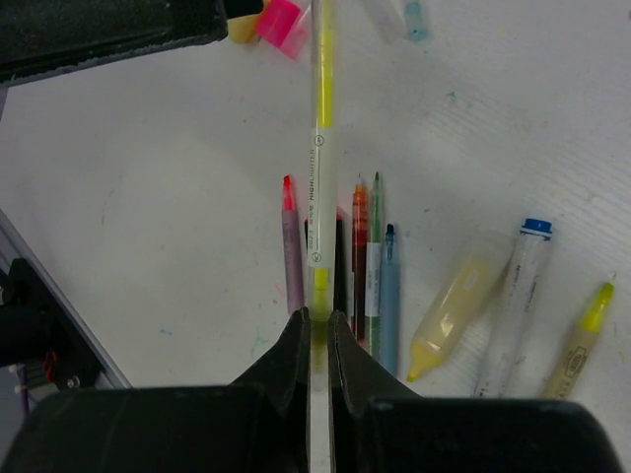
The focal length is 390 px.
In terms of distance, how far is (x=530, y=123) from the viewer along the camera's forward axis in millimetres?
211

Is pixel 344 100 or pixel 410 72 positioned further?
pixel 344 100

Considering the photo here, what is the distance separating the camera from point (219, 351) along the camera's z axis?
330 millimetres

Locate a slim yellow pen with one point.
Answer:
(317, 148)

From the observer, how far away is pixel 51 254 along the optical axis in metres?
0.460

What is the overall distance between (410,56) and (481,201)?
0.332 feet

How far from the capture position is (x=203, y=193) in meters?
0.332

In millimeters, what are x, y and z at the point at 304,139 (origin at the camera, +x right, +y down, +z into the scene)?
(-14, -75, 281)

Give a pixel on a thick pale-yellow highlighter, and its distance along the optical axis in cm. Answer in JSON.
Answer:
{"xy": [455, 308], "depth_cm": 22.2}

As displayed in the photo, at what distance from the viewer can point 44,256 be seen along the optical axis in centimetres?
46.8

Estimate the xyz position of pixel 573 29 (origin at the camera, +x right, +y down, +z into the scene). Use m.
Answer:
(0.130, -0.111, 0.199)

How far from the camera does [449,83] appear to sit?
0.231 meters

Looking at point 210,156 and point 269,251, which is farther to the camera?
point 210,156

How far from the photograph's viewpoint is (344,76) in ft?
0.864

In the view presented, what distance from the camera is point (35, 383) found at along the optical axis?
1.533 feet

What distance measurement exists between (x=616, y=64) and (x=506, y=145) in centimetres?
6.1

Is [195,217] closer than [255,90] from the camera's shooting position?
No

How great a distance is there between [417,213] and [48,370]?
18.10 inches

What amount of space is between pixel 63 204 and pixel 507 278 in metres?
0.466
